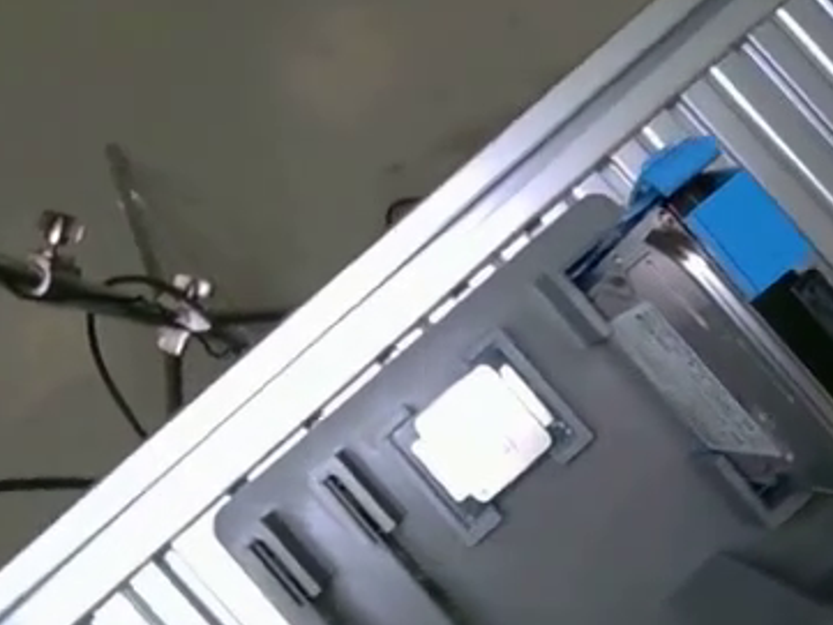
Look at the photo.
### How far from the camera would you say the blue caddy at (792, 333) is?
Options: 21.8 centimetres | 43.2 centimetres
21.8 centimetres

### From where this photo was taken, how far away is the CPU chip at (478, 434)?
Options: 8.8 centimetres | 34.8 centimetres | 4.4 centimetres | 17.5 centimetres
34.8 centimetres

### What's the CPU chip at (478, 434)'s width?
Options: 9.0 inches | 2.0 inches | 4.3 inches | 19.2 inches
2.0 inches

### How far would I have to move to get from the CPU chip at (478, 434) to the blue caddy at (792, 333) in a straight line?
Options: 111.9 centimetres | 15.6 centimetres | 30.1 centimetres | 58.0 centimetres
15.6 centimetres

